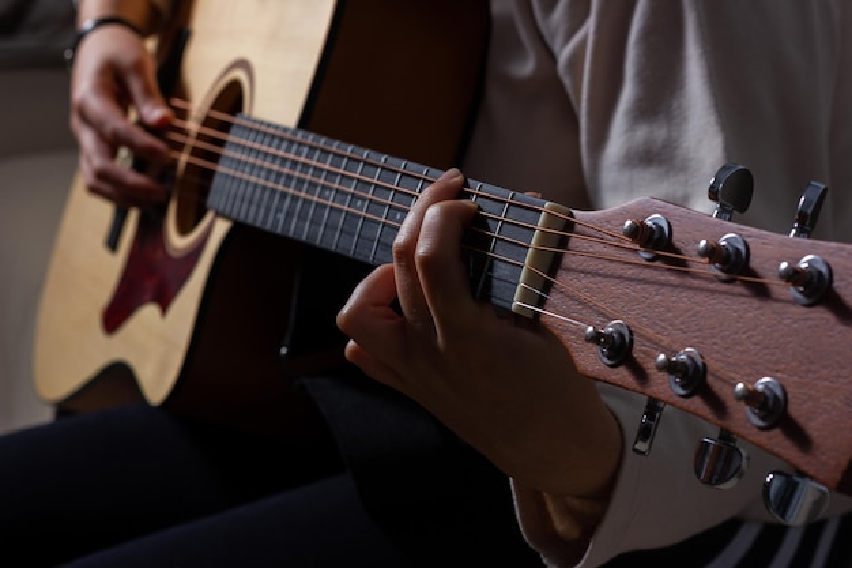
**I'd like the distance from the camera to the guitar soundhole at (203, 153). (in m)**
Its depth is about 1.212 m.

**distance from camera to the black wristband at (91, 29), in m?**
1.360 m, roughly.

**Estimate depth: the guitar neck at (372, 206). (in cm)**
Somewhere near 96.5 cm.

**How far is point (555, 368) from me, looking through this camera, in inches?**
I'd estimate 34.1 in.

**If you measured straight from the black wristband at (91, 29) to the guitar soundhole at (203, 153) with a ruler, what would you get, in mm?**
Best guess: 218 mm.

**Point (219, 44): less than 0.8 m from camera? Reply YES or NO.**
NO

